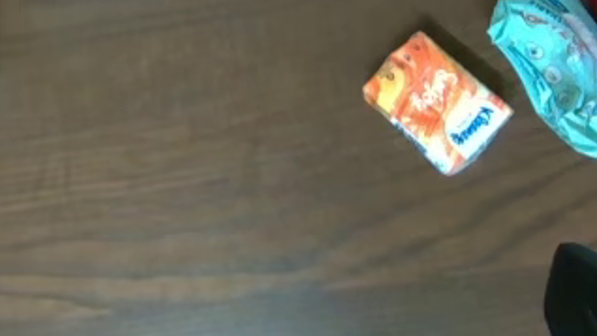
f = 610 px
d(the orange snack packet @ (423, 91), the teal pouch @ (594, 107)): 8.9 cm.
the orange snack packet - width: 5.1 cm.
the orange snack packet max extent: 7.6 cm.
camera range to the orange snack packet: 36.3 cm.
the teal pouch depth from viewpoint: 32.7 cm.
